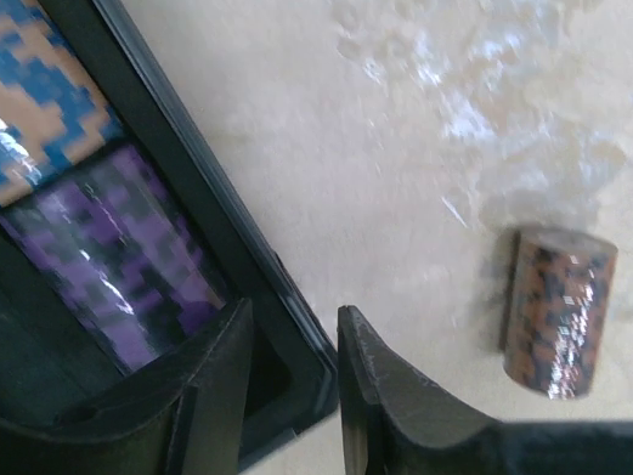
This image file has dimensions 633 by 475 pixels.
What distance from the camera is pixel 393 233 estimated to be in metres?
0.23

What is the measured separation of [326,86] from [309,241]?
6.2 cm

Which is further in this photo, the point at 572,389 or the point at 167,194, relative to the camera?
the point at 572,389

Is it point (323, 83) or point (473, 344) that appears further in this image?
point (473, 344)

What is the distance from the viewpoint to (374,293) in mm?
234

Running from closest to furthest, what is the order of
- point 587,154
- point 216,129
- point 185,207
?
point 185,207 → point 216,129 → point 587,154

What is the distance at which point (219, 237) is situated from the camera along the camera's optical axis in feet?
0.51

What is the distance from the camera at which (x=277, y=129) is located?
20.1cm

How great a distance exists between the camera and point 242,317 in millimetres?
129

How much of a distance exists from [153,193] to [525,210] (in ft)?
0.58

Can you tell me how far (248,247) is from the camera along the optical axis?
15.7cm

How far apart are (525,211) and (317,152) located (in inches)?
4.16

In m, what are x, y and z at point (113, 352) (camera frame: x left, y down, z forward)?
(0.054, 0.030, 0.139)

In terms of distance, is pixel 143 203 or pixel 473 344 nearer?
pixel 143 203

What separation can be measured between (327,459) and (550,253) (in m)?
0.14

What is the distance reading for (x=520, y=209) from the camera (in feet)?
0.80

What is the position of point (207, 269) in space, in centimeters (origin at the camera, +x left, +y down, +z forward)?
(3.1, 0.9, 15.0)

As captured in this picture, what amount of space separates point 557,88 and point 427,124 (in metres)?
0.06

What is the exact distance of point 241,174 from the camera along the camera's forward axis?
0.664 ft

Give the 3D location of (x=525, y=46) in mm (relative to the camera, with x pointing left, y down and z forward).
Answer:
(-89, -81, 219)

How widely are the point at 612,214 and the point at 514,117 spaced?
0.261 ft

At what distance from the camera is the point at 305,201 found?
0.21m

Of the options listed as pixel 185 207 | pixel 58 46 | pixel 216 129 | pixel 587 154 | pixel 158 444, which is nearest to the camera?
pixel 158 444
